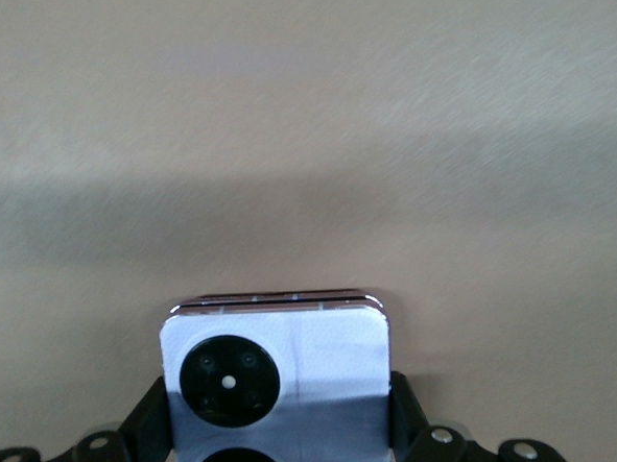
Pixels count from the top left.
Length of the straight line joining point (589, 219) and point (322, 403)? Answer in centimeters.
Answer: 10.9 cm.
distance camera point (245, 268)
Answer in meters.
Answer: 0.142 m.
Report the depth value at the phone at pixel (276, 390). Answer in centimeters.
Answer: 12.6 cm.
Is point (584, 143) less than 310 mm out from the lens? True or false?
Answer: True.
